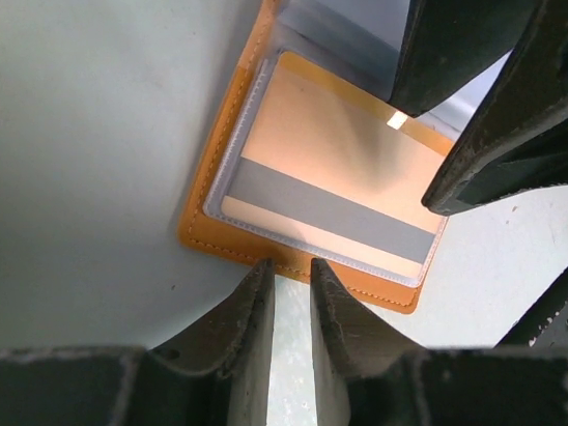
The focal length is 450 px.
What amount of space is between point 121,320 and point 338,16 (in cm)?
11.4

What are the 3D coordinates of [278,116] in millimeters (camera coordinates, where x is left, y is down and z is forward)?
(2, -31, 143)

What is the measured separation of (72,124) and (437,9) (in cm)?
10.3

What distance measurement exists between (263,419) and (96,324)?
5.7 cm

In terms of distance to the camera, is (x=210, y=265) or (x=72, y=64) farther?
(x=210, y=265)

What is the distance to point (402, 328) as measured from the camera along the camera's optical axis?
18.8 cm

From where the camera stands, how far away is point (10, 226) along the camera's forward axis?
116mm

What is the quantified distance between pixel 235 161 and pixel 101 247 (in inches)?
1.84

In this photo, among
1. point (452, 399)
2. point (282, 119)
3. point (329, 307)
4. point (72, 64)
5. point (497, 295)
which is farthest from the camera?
point (497, 295)

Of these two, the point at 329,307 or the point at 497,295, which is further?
the point at 497,295

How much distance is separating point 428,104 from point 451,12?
0.038 m

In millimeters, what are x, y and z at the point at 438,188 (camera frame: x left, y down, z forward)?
(-44, -7, 127)

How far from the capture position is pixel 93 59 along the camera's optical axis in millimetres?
125

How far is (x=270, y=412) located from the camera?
156 millimetres

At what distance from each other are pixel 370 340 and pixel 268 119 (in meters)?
0.084

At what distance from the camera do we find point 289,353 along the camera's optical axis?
0.160 meters

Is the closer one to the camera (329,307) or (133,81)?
(329,307)

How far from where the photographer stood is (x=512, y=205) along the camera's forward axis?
0.740 ft

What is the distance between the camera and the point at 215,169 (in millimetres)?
139

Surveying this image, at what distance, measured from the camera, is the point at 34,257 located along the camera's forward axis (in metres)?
0.119

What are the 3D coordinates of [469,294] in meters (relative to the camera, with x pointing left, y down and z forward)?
(-0.089, 0.039, 0.210)

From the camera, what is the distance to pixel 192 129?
5.50 inches

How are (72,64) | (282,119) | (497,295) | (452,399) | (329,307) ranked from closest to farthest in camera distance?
(452,399) → (329,307) → (72,64) → (282,119) → (497,295)
